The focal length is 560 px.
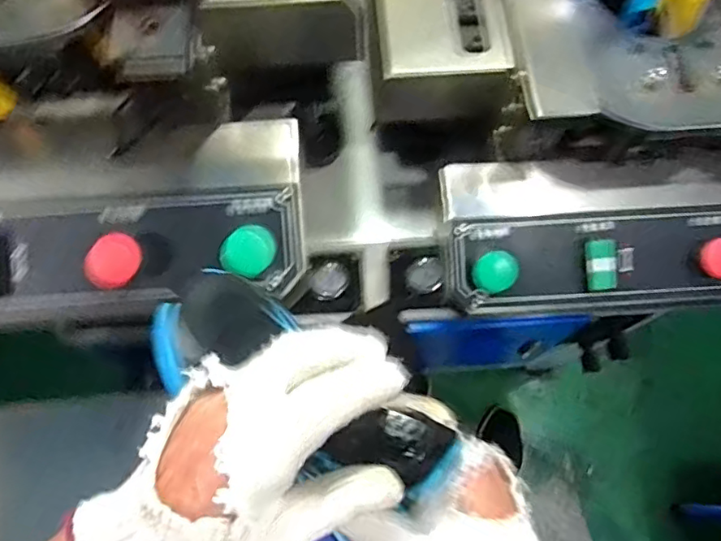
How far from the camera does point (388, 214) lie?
72.2 centimetres

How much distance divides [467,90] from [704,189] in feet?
0.904

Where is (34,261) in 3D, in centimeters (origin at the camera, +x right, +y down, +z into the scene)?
(-27.7, -0.8, 47.3)

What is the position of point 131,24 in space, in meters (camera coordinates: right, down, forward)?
(-0.165, -0.177, 0.392)

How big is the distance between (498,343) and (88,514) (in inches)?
36.67

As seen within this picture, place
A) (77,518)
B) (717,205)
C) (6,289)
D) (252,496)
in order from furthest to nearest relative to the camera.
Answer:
(717,205) > (6,289) > (77,518) > (252,496)

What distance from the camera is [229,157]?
18.97 inches

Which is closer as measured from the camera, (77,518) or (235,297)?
(77,518)

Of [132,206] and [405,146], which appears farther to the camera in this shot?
[405,146]

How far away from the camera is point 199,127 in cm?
48.9

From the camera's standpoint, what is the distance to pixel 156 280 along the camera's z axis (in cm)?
48.4

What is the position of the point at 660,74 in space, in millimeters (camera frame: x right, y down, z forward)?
(268, -176, 488)

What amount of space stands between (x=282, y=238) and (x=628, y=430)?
1.114 m

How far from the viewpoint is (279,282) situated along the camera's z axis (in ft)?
1.577

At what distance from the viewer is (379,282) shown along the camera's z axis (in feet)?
2.378

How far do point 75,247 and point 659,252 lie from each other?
0.564m

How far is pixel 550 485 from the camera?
50.01 inches

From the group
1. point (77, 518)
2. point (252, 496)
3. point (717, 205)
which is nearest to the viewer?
point (252, 496)

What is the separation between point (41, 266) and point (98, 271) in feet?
0.210

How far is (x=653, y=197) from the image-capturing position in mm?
595

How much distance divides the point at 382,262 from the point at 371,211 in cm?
6.9

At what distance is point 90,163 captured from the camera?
19.16 inches
